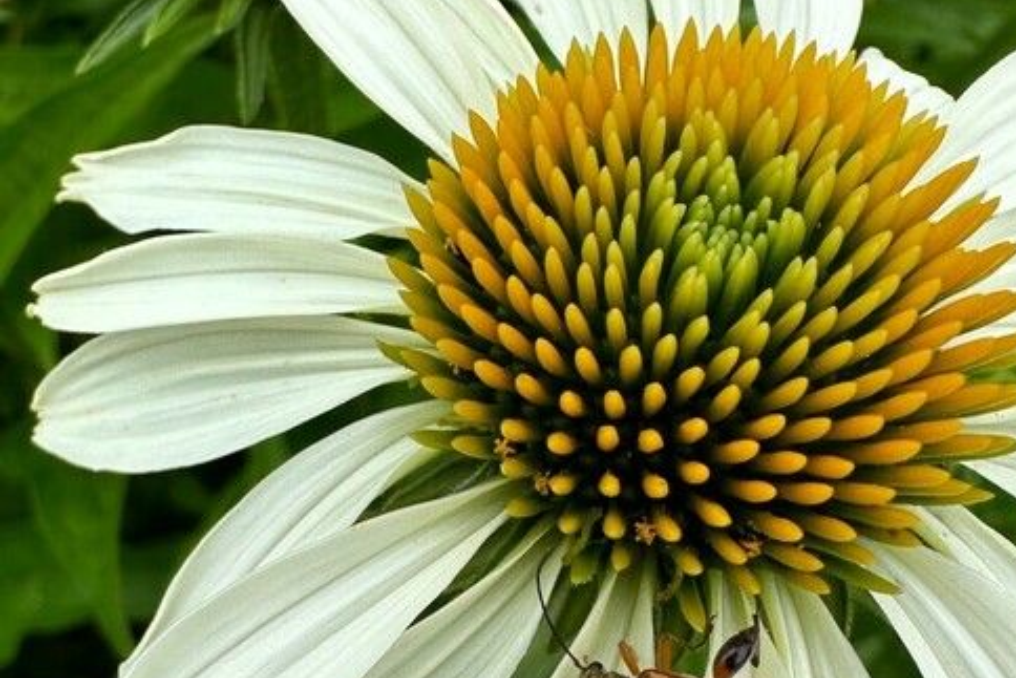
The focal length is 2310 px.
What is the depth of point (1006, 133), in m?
0.130
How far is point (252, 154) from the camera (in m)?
0.122
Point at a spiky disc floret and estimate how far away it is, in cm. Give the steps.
Location: (710, 305)
Edges: (427, 192), (1006, 443)
Size in pixels = sqrt((1006 - 427)^2 + (443 - 192)^2) = 631 px
True size ≈ 3.3 cm
Depth = focal length * true size / size in pixels = 2310 * 3.3 / 631 = 12.1 cm
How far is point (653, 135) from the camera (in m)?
0.121
